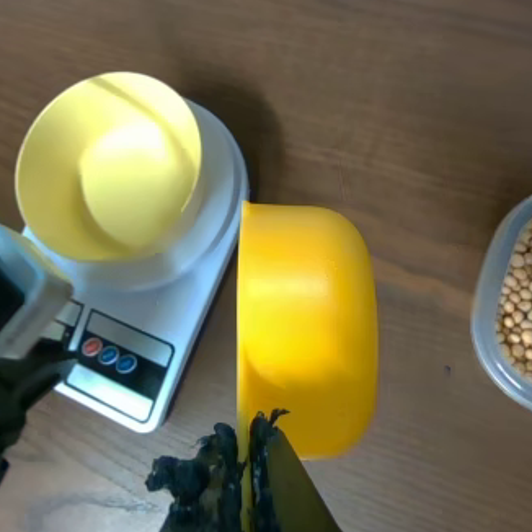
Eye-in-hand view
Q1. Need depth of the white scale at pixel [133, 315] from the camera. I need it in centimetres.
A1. 35.5cm.

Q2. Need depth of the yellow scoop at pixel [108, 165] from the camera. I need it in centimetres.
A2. 35.9cm.

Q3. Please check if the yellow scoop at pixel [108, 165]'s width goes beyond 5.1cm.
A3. Yes.

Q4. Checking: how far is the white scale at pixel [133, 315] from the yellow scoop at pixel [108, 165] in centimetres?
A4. 10.3cm.

